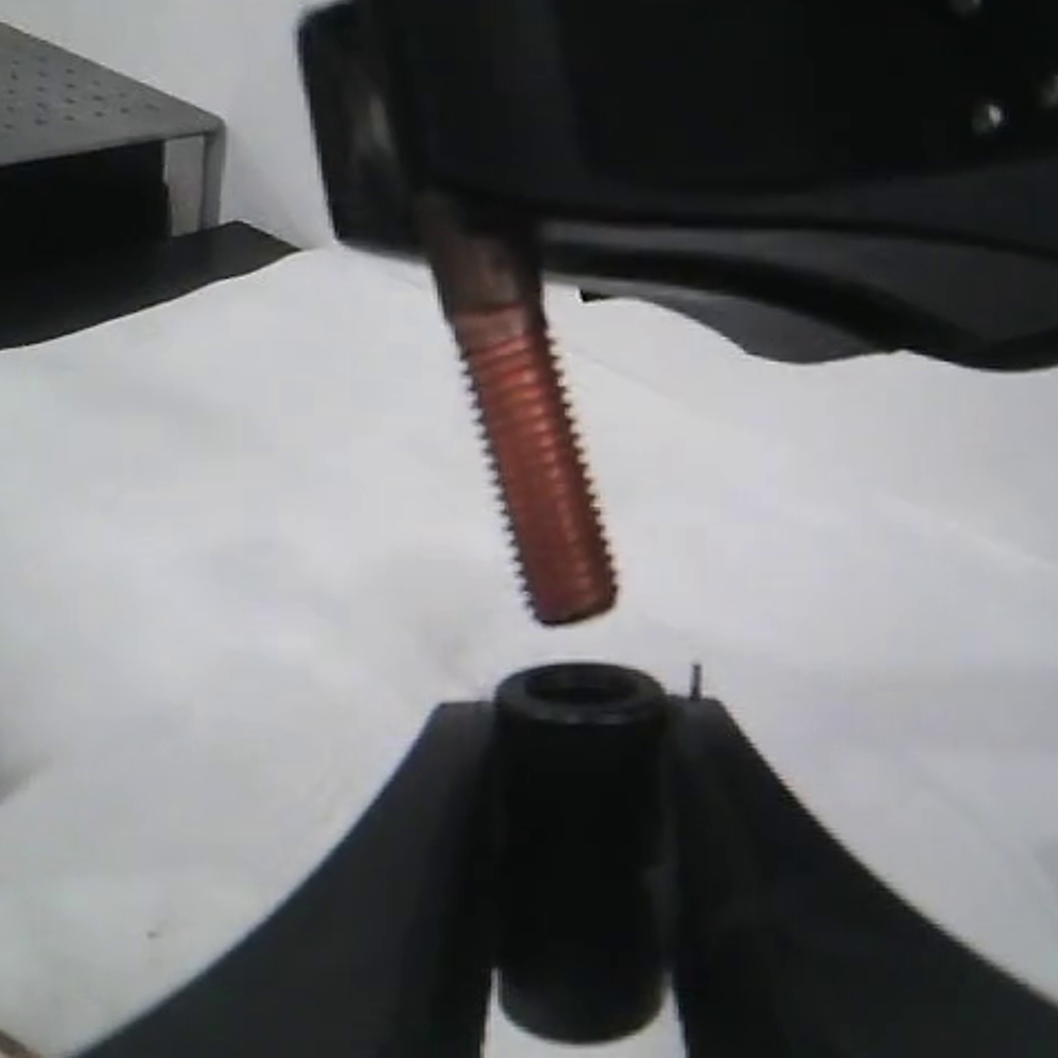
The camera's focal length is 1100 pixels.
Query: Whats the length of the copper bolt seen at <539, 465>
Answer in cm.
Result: 4.0
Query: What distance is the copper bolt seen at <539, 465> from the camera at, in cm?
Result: 10.8
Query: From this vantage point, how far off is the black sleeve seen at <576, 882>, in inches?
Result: 4.2
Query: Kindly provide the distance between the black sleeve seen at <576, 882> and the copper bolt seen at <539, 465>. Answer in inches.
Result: 1.6
